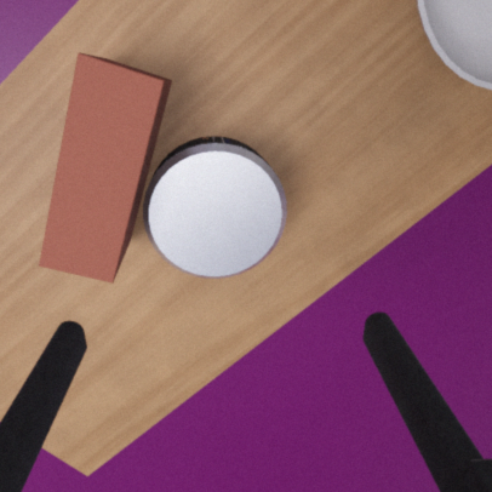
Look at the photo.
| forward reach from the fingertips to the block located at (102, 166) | 0.069 metres. |
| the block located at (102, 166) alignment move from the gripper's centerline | 0.059 metres left, 0.043 metres up. |
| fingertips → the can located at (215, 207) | 0.091 metres. |
